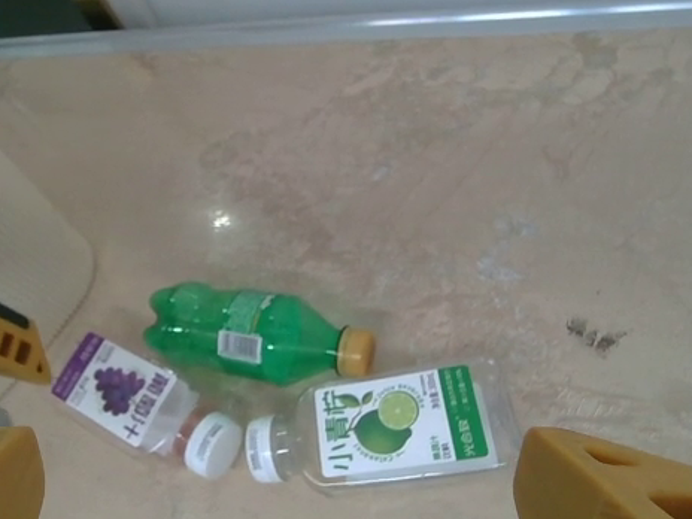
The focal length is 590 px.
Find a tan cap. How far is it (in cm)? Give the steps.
Pixel: (358, 343)
Edges: (351, 376), (359, 330)
Size in the image = √((359 − 351)² + (376 − 330)²) = 47 px
True size ≈ 2.8 cm
Depth = focal length × true size ÷ size in the image = 590 × 2.8 ÷ 47 = 35.1 cm
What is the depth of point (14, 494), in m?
0.086
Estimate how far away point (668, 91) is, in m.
0.430
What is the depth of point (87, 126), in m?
0.649
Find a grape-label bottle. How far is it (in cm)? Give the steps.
Pixel: (133, 397)
Edges: (131, 445), (174, 373)
Size in the image = √((174 − 131)² + (445 − 373)²) = 84 px
True size ≈ 5.3 cm
Depth = focal length × true size ÷ size in the image = 590 × 5.3 ÷ 84 = 37.2 cm
